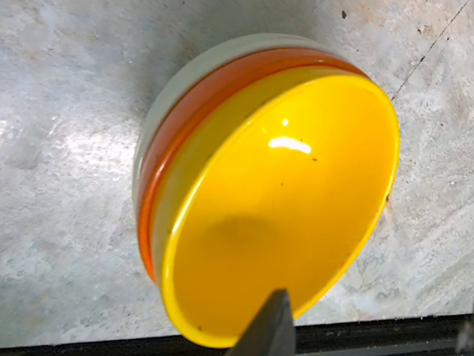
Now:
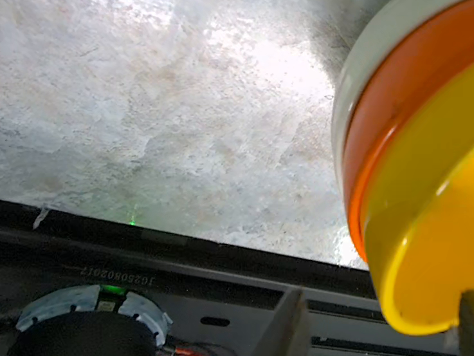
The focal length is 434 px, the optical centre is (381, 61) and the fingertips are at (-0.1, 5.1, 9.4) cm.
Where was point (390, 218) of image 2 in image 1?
[159, 258]
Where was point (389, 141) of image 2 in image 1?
[153, 194]
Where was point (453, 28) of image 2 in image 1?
[203, 91]
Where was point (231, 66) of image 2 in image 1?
[41, 163]
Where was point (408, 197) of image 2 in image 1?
[163, 236]
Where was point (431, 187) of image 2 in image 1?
[173, 222]
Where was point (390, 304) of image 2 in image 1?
[182, 322]
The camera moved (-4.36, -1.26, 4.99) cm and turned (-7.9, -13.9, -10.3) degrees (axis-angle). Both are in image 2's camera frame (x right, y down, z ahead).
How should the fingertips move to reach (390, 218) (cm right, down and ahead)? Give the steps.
Match in image 1: (159, 258)
Lens distortion: small
Corrected for the turn = (159, 258) rotated by (7.9, 13.9, 10.3) degrees = (264, 148)
Disparity in x = 264 - 390 = -126 px
Pixels from centre = 264 - 381 = -117 px
Depth = (focal length × move right - pixels from centre × move ahead) / disparity = (434 × (-4.36) - (-117) × 4.99) / (-126) = (-1892.24 - (-583.83)) / (-126) = -1308.41 / (-126) = 10.4 cm
Right of the camera ≈ 0.2 cm
Down from the camera ≈ 3.5 cm
From the fingertips = (right, down, depth) - fingertips = (0.2, 3.5, 10.4) - (-0.1, 5.1, 9.4) = (0.3, -1.6, 1.0) cm
Would the fingertips close on that exact spot? no
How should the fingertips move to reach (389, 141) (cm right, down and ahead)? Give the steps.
Match in image 1: (153, 194)
Lens distortion: small
Corrected for the turn = (153, 194) rotated by (7.9, 13.9, 10.3) degrees = (266, 93)
Disparity in x = 266 - 389 = -123 px
Pixels from centre = 266 - 381 = -115 px
Depth = (focal length × move right - pixels from centre × move ahead) / disparity = (434 × (-4.36) - (-115) × 4.99) / (-123) = (-1892.24 - (-573.85)) / (-123) = -1318.39 / (-123) = 10.7 cm
Right of the camera ≈ 0.2 cm
Down from the camera ≈ 1.8 cm
From the fingertips = (right, down, depth) - fingertips = (0.2, 1.8, 10.7) - (-0.1, 5.1, 9.4) = (0.3, -3.3, 1.3) cm
Would the fingertips close on that exact spot? no
